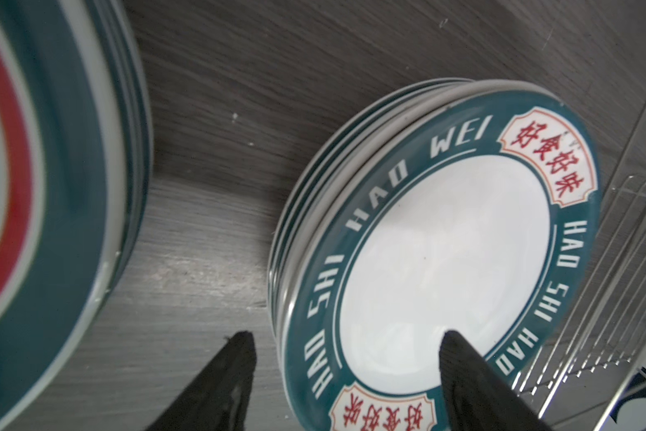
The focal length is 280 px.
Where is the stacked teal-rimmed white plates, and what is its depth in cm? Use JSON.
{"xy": [443, 254], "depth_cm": 14.5}
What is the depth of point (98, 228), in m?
0.070
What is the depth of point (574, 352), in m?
0.348
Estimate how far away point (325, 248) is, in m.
0.100
